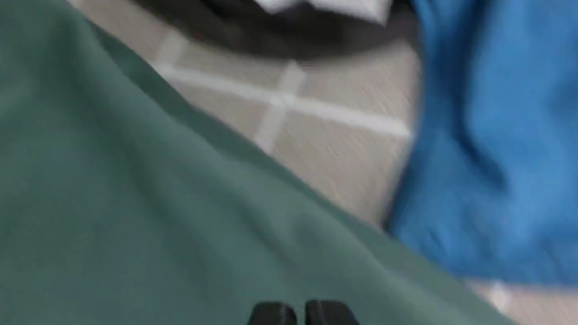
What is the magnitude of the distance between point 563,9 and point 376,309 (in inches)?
5.13

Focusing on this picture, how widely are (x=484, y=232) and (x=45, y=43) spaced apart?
6.91 inches

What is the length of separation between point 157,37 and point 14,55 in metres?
0.055

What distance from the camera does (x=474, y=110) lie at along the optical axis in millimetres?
260

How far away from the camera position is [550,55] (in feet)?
0.867

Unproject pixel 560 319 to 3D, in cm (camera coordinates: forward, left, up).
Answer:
(23.7, -8.7, -5.1)

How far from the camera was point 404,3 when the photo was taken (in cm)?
27.4

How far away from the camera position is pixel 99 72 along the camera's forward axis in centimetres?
26.4

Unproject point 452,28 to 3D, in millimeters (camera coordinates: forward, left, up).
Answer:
(274, -61, 50)

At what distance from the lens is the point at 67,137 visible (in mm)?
266

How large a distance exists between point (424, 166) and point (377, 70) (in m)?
0.040

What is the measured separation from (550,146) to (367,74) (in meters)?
0.069

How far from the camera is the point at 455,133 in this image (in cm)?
26.3

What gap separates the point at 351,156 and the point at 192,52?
0.256ft

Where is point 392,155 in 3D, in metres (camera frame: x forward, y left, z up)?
(0.264, -0.038, 0.002)

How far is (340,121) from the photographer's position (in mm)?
269

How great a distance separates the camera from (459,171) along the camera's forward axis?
25.7 centimetres

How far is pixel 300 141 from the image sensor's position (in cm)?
27.0
